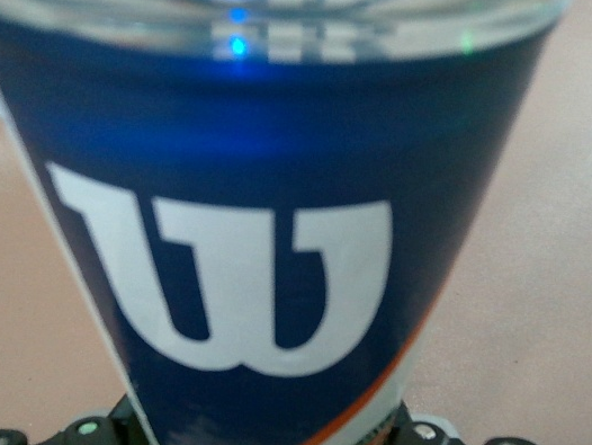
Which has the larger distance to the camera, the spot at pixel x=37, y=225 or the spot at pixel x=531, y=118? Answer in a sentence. From the camera's viewpoint, the farther of the spot at pixel x=37, y=225 and the spot at pixel x=531, y=118 is the spot at pixel x=531, y=118.
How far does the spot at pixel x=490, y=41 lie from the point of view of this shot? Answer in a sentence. The camera sees the spot at pixel x=490, y=41 at a depth of 0.101 m.
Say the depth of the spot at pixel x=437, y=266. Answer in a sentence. Along the camera's viewing axis, the spot at pixel x=437, y=266 is 0.145 m out.
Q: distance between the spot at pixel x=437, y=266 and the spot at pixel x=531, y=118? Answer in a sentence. The vector from the spot at pixel x=437, y=266 to the spot at pixel x=531, y=118 has a length of 0.404 m.
